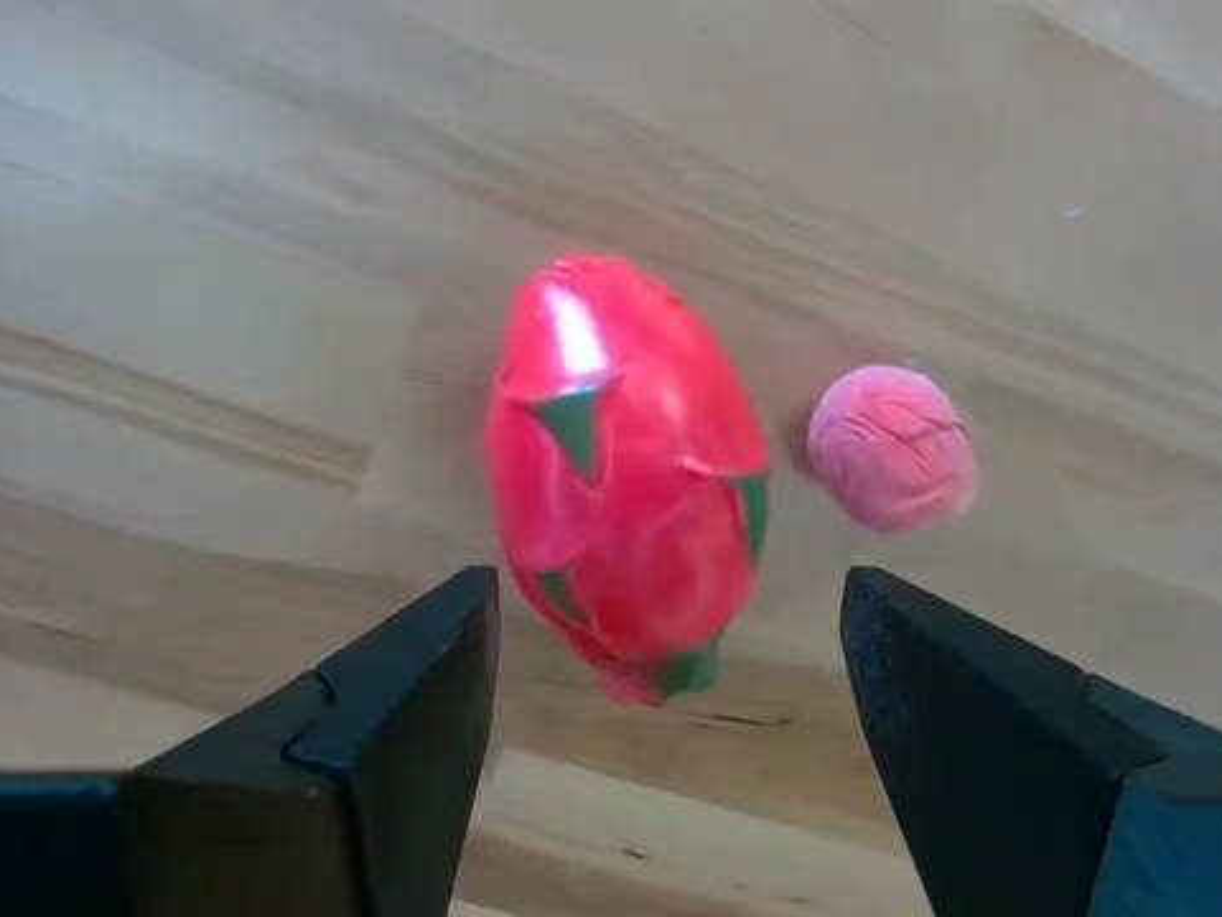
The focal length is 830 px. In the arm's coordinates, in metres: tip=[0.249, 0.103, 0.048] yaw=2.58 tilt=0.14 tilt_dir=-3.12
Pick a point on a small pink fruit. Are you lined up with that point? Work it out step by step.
Small pink fruit: pixel (889, 447)
Where the gripper would land: (669, 568)
Offset right in the image ≈ 0.044 m
Offset up in the image ≈ 0.011 m
Image right, in the arm's axes = (cos(yaw), sin(yaw)) = (cos(2.58), sin(2.58)) = (-0.846, 0.533)
Image up, in the arm's axes = (-sin(yaw), cos(yaw)) = (-0.533, -0.846)
Move = offset right × image right + offset up × image up = 0.044 × (-0.846, 0.533) + 0.011 × (-0.533, -0.846) = (-0.043, 0.014) m
Target = tip + move = (0.249, 0.103) + (-0.043, 0.014) = (0.206, 0.117) m
Length of the move = √((-0.043)² + 0.014²) = 0.045 m
Lined up (within 0.02 m)? 0.045 ≥ 0.02, so no
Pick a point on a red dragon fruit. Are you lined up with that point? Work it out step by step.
Red dragon fruit: pixel (627, 477)
Where the gripper would land: (669, 568)
Offset right in the image ≈ -0.007 m
Offset up in the image ≈ 0.015 m
Image right, in the arm's axes = (cos(yaw), sin(yaw)) = (cos(2.58), sin(2.58)) = (-0.846, 0.533)
Image up, in the arm's axes = (-sin(yaw), cos(yaw)) = (-0.533, -0.846)
Move = offset right × image right + offset up × image up = -0.007 × (-0.846, 0.533) + 0.015 × (-0.533, -0.846) = (-0.002, -0.016) m
Target = tip + move = (0.249, 0.103) + (-0.002, -0.016) = (0.247, 0.087) m
Length of the move = √((-0.002)² + (-0.016)²) = 0.016 m
Lined up (within 0.02 m)? 0.016 < 0.02, so yes
